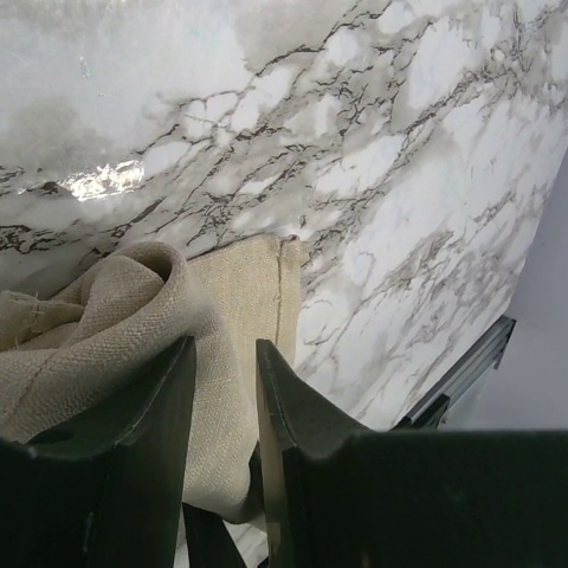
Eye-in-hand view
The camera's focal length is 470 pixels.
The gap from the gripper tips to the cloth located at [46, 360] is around 55 mm.
